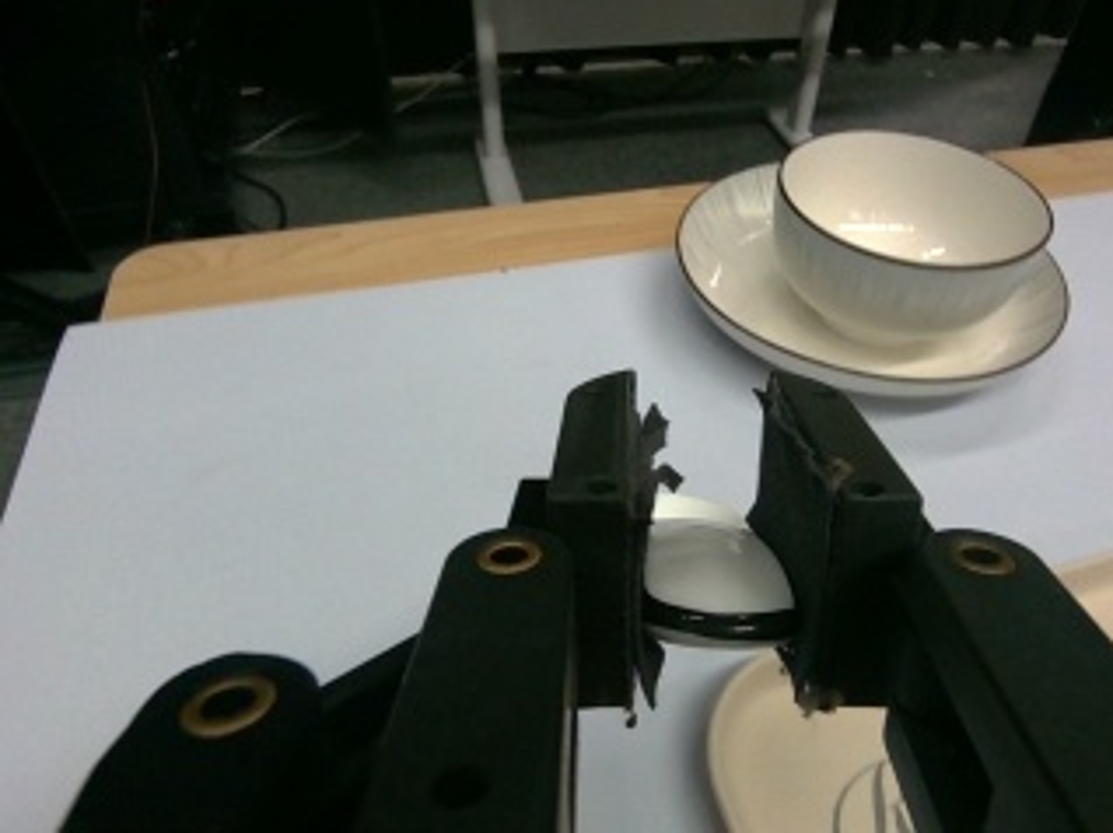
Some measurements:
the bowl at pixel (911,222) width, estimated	10.9 centimetres
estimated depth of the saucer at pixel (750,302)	36.4 centimetres
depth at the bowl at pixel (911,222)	36.6 centimetres
